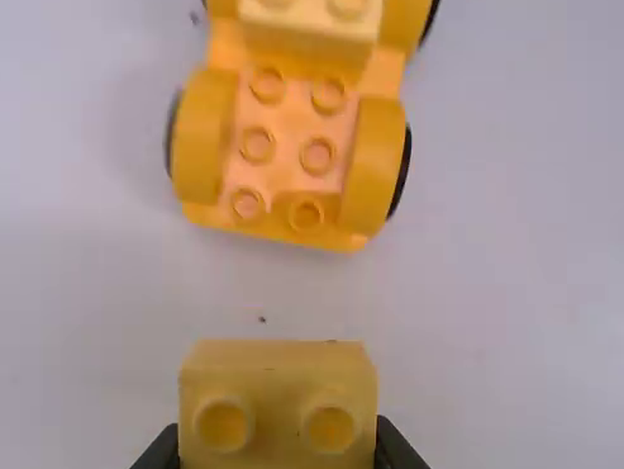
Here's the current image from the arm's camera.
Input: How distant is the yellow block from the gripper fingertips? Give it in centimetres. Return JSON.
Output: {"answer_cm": 1.8}
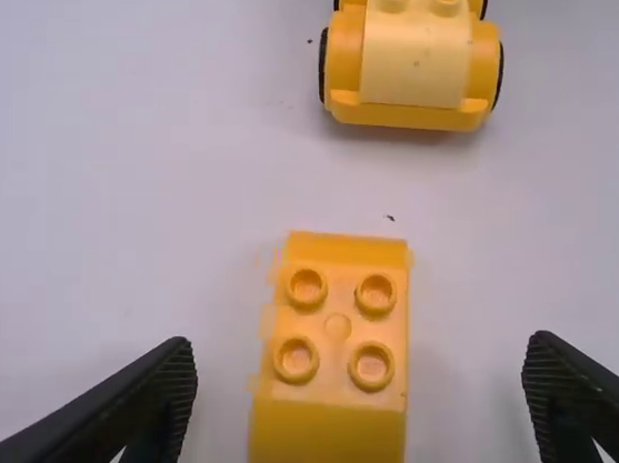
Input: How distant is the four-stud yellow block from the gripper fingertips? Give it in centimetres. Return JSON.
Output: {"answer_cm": 0.8}
